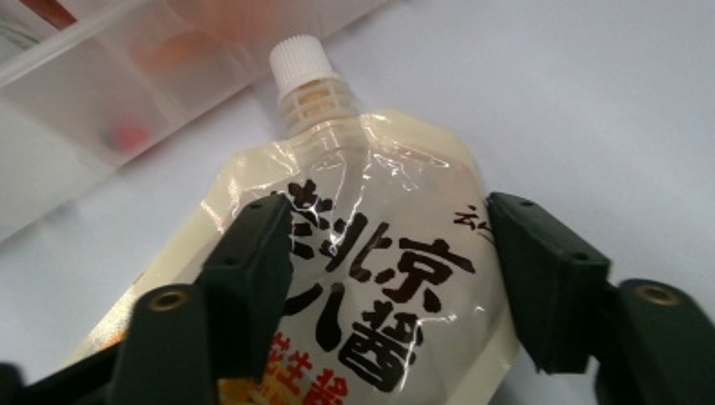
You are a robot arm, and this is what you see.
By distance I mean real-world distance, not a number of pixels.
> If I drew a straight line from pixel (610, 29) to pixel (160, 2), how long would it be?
About 5.7 inches
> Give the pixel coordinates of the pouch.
(371, 287)
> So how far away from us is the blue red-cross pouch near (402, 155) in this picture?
Blue red-cross pouch not found
